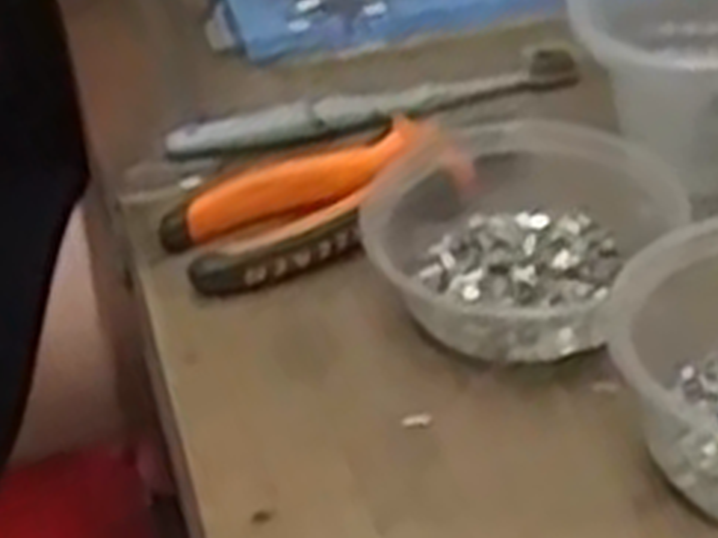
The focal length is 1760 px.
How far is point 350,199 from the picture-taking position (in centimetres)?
66.3

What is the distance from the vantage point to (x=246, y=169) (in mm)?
708

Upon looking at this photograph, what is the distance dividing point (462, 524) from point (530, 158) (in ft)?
0.537

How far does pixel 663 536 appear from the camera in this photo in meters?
0.550

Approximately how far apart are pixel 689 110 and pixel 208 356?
21.6 centimetres

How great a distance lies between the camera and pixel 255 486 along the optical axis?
1.918 ft

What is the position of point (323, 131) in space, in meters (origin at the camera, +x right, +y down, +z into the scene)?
(-0.014, -0.057, 0.731)

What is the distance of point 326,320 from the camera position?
651mm

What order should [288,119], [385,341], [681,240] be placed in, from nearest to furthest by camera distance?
1. [681,240]
2. [385,341]
3. [288,119]

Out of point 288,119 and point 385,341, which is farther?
point 288,119

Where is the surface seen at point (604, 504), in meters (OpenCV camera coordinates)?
(0.079, 0.076, 0.562)

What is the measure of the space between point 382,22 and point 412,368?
0.734ft

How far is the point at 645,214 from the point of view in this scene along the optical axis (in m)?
0.625

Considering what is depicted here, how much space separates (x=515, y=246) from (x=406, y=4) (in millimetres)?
193

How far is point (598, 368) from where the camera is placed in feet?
1.998

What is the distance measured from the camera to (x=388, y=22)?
0.799 meters

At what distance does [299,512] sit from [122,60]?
359 mm

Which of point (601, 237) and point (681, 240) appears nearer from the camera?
point (681, 240)

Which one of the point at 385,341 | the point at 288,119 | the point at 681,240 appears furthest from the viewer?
the point at 288,119

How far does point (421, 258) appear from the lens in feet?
2.087

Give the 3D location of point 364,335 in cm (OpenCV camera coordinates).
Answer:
(0.2, 2.4, 64.6)

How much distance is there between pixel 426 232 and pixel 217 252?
0.257 feet
